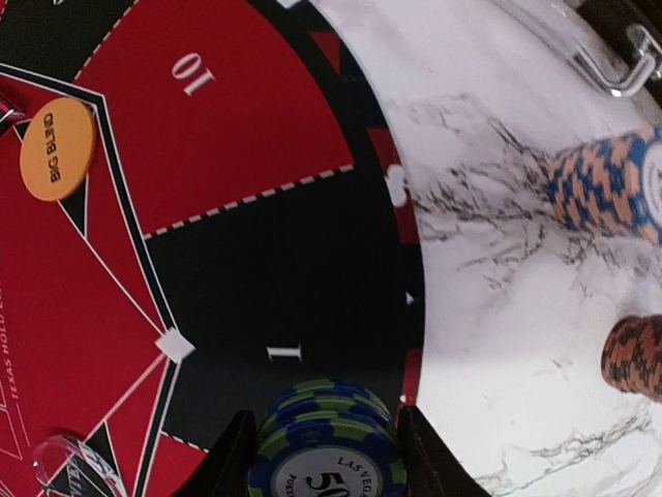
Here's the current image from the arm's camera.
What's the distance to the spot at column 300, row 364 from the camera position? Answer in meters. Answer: ~0.133 m
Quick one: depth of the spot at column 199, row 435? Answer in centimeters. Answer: ~13.5 cm
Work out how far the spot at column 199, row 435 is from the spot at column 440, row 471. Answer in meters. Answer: ~0.113 m
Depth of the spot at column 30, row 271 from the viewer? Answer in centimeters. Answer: ~13.2 cm
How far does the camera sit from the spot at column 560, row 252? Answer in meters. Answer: ~0.135 m
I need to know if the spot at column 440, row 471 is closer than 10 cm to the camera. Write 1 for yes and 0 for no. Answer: 1
